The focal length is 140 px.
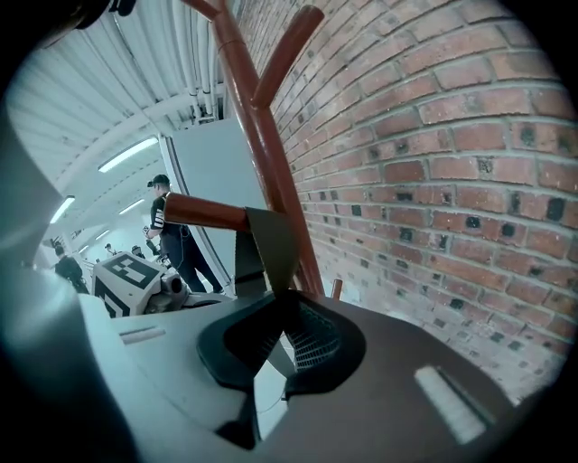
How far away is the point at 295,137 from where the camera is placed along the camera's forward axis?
0.576m

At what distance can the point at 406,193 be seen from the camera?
0.277m

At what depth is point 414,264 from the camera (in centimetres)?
31.7

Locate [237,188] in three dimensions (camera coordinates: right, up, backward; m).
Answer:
(-0.258, 0.195, -0.640)

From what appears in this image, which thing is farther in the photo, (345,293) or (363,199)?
(345,293)

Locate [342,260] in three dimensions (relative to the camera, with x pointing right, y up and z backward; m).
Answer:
(0.278, -0.172, -0.667)

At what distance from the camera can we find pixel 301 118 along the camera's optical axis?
1.578 ft

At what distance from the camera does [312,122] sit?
1.455 ft

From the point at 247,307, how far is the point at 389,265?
513mm

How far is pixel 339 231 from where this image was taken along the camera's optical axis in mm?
603

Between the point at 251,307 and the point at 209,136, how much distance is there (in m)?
0.761

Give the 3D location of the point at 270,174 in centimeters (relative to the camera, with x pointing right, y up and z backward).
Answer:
(-1.6, 4.7, -11.5)

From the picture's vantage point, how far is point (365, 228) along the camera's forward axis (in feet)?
1.495

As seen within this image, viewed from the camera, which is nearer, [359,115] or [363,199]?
[359,115]

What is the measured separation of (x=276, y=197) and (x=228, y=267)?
0.682 meters

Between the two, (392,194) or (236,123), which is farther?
(236,123)

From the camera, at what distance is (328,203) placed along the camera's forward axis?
588mm

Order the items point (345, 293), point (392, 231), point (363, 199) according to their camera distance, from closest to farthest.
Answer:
point (392, 231), point (363, 199), point (345, 293)

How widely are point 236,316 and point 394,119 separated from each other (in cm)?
43.3

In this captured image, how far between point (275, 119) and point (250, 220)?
80.9 centimetres

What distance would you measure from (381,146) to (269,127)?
0.333 meters

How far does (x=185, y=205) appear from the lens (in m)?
0.079

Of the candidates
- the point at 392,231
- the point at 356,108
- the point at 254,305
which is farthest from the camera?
the point at 392,231
